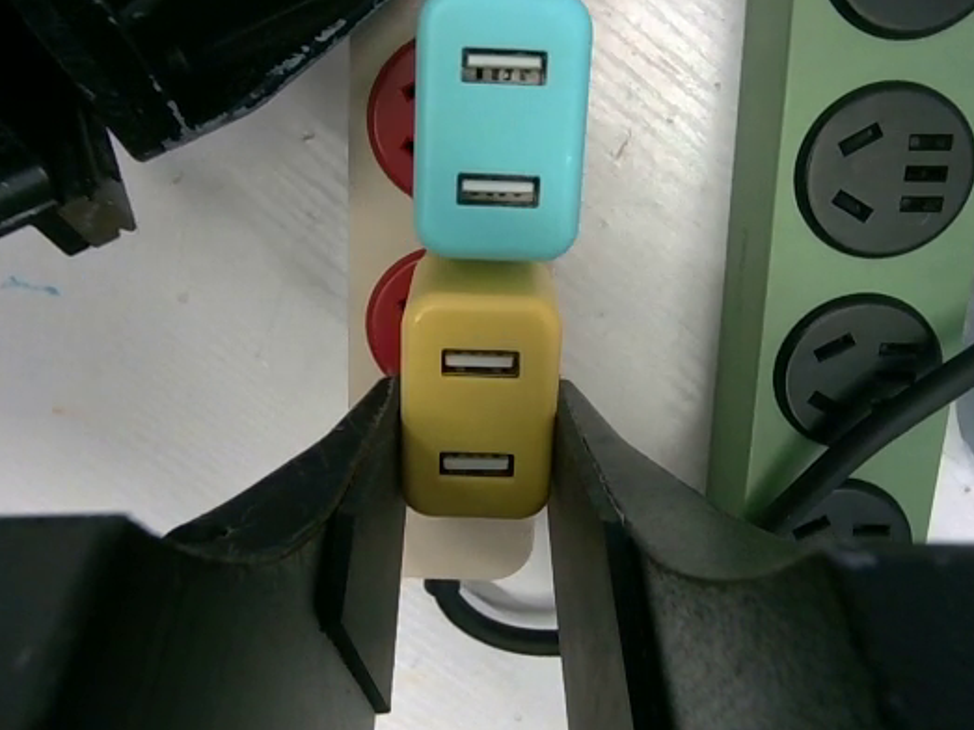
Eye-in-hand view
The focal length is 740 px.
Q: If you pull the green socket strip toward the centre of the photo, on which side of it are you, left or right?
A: left
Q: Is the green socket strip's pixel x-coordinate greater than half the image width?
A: yes
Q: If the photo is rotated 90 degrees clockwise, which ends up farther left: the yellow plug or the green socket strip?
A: the yellow plug
